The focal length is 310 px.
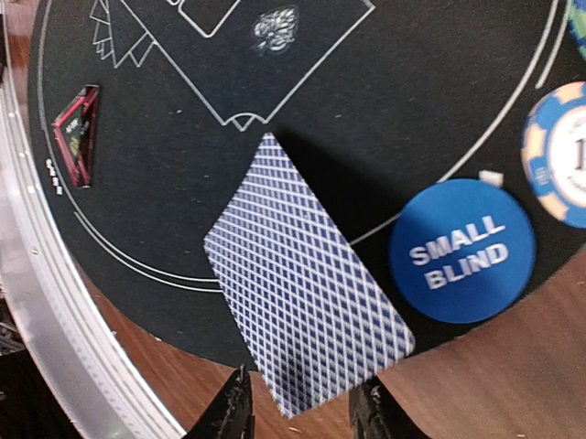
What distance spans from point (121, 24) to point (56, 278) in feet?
0.843

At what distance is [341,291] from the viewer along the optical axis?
0.263 ft

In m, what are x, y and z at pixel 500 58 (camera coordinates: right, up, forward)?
(0.063, 0.049, 0.074)

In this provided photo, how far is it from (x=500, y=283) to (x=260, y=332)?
0.083 meters

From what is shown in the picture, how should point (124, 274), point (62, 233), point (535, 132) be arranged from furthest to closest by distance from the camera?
point (62, 233)
point (124, 274)
point (535, 132)

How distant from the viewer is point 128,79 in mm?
145

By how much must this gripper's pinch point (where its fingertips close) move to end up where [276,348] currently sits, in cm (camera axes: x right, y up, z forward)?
(-0.8, 1.1, 0.3)

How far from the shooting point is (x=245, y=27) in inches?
4.29

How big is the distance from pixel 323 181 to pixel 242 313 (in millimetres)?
57

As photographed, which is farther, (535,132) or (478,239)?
(478,239)

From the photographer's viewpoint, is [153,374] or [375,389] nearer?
[375,389]

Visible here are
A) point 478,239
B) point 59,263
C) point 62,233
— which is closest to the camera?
point 478,239

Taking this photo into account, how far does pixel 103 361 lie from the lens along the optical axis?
9.46 inches

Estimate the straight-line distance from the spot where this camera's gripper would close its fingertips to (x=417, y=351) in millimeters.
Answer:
45

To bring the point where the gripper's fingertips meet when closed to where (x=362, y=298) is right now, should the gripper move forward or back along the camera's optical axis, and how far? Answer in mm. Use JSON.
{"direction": "back", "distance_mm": 17}

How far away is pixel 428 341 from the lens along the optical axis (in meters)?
0.102

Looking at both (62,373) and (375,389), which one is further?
(62,373)

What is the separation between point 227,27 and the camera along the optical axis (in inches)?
4.42

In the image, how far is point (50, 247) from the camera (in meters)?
0.246

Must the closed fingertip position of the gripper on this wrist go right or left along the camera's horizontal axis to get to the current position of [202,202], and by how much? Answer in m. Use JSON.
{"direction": "left", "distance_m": 0.044}

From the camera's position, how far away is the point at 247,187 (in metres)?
0.117

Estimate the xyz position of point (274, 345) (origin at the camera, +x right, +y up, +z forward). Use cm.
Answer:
(-0.8, -4.2, 9.7)

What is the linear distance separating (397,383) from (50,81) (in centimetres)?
33.2

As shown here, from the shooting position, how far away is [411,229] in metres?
0.094

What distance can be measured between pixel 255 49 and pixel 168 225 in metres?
0.094

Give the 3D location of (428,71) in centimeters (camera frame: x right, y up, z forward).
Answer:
(4.2, 4.6, 8.5)

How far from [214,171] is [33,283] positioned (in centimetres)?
37.9
